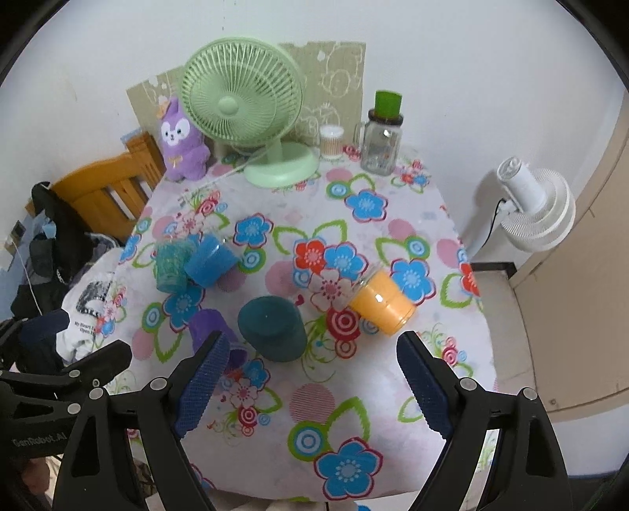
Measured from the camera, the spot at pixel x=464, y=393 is 6 cm away.
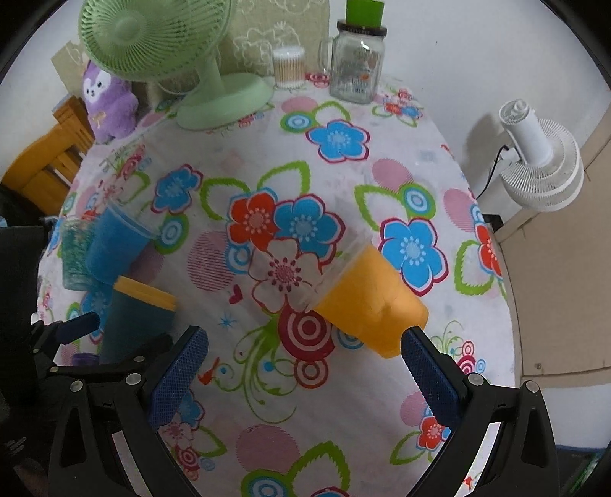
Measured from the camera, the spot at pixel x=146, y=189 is 26 cm away.
